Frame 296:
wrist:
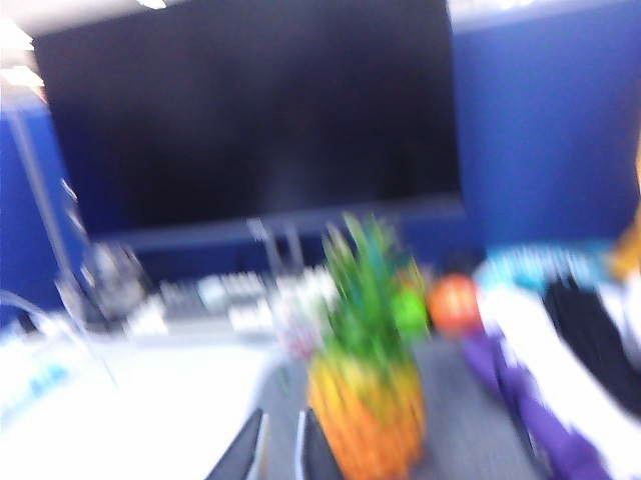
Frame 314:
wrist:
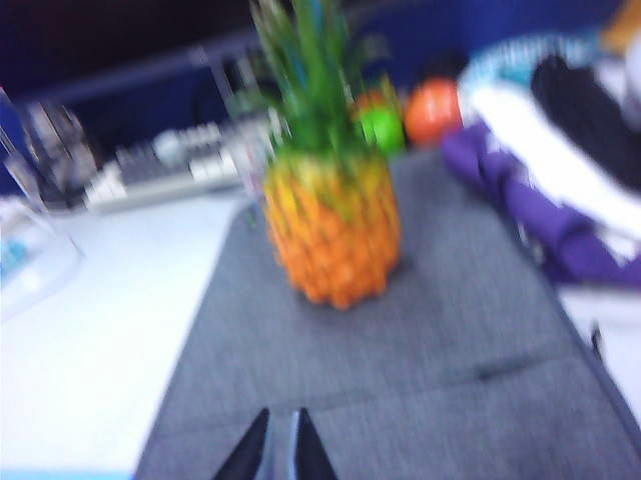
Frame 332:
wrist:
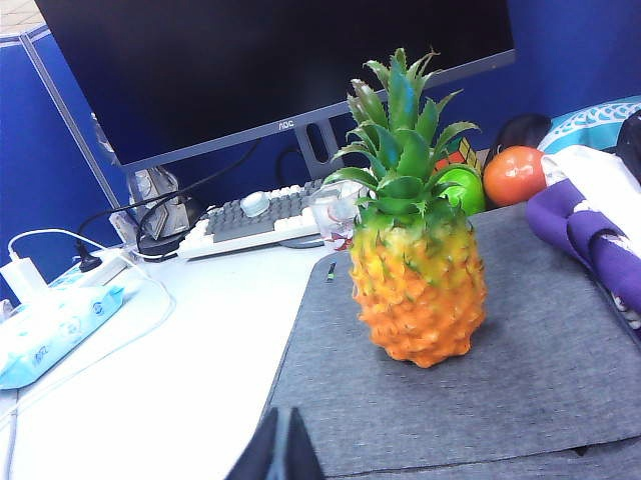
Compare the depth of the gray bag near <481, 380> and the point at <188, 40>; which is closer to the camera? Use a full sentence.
Comparing the gray bag near <481, 380> with the point at <188, 40>, the nearer to the camera is the gray bag near <481, 380>.
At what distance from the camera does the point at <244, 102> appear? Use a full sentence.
The photo places the point at <244, 102> at a depth of 0.665 m.
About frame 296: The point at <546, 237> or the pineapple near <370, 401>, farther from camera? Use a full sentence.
Checking the point at <546, 237> against the pineapple near <370, 401>, the farther from the camera turns out to be the point at <546, 237>.
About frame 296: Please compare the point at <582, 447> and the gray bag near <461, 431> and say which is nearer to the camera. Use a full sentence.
Of the gray bag near <461, 431> and the point at <582, 447>, the one nearer the lens is the point at <582, 447>.
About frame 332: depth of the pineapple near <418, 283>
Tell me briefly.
The depth of the pineapple near <418, 283> is 0.314 m.
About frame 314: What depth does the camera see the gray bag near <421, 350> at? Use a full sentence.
Along the camera's viewing axis, the gray bag near <421, 350> is 0.297 m out.
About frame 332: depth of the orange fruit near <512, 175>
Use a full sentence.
The estimated depth of the orange fruit near <512, 175> from the camera is 0.518 m.
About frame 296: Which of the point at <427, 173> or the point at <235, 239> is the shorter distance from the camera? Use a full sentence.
Of the two, the point at <427, 173> and the point at <235, 239>, the one nearest the camera is the point at <427, 173>.
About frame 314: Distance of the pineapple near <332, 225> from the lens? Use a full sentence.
The z-distance from the camera to the pineapple near <332, 225> is 0.307 m.
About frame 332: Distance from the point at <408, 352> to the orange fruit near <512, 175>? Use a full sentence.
The distance separating the orange fruit near <512, 175> and the point at <408, 352> is roughly 0.276 m.
